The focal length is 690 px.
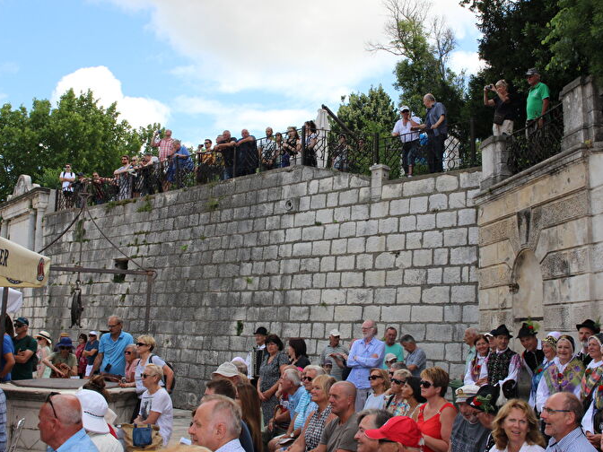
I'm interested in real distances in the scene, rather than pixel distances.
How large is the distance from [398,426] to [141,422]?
2.73 m

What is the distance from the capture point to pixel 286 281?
13.2 meters

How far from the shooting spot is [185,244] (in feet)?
51.2

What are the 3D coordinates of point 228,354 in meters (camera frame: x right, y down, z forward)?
(-1.48, 2.61, 14.03)

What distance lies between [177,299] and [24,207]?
8.74m

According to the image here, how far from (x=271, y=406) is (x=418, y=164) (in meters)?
5.76

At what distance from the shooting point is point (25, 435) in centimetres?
719

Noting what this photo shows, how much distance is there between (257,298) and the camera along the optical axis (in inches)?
540

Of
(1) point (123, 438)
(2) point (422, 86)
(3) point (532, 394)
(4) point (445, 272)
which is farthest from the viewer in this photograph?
(2) point (422, 86)

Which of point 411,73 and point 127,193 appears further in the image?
point 411,73

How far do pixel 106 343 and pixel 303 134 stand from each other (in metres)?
5.95

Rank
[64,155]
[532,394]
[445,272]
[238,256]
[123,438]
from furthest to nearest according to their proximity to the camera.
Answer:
1. [64,155]
2. [238,256]
3. [445,272]
4. [532,394]
5. [123,438]

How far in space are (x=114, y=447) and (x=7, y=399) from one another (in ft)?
11.2

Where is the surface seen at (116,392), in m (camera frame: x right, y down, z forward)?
(-2.02, 1.81, 7.58)

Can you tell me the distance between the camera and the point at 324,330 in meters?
12.4

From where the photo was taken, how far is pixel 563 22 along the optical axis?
28.2 feet

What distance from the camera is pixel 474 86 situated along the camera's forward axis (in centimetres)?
1569

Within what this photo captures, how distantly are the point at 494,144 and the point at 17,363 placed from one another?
23.9ft

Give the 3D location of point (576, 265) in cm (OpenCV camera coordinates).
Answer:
(311, 45, 777)

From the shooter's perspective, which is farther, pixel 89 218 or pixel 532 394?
pixel 89 218

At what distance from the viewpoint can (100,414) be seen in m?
4.59

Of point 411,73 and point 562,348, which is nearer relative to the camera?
point 562,348

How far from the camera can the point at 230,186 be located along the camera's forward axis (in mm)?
14998
